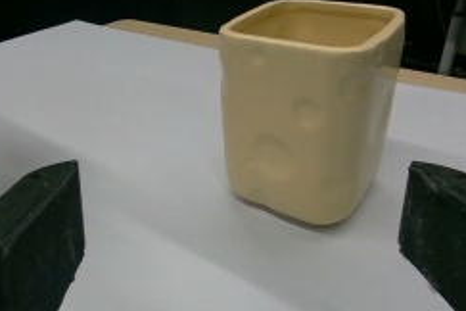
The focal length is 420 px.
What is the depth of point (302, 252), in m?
0.234
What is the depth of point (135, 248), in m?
0.244
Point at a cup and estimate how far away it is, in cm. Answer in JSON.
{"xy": [311, 52], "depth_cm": 18.7}
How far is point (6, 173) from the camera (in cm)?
31.8
